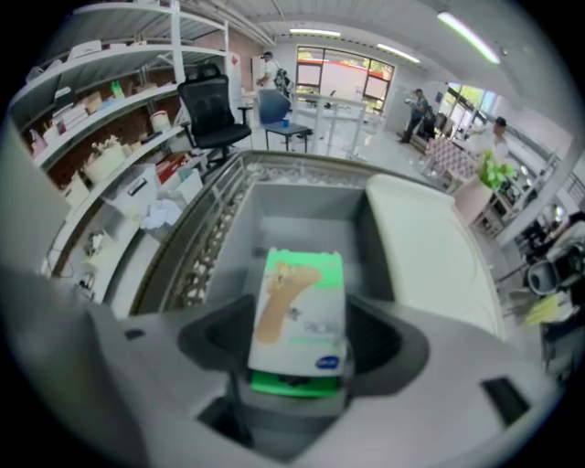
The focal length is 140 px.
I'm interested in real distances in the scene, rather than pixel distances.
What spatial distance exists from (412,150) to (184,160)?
522.4 centimetres

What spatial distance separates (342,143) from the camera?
237.3 cm

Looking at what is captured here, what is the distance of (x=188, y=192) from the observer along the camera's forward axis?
1048 millimetres

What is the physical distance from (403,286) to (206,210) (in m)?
0.27

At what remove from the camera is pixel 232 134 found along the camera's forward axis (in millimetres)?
1003

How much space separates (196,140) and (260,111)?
0.71 metres

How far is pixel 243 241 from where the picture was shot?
0.428ft

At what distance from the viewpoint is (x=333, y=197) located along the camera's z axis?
0.15 metres

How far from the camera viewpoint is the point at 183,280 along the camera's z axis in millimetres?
142

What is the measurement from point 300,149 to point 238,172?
6.906 feet

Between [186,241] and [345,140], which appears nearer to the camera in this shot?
[186,241]

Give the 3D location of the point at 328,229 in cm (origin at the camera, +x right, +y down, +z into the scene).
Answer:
(4.1, 0.1, 16.9)

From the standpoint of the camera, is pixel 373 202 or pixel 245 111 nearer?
pixel 373 202

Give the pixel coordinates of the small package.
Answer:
(300, 307)

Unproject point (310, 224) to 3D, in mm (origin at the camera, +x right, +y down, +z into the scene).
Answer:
(18, -6, 174)

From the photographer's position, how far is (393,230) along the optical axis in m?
0.10

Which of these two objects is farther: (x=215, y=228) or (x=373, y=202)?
(x=215, y=228)

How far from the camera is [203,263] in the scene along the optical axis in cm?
15.7

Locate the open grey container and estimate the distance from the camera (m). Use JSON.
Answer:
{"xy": [302, 215], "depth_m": 0.173}
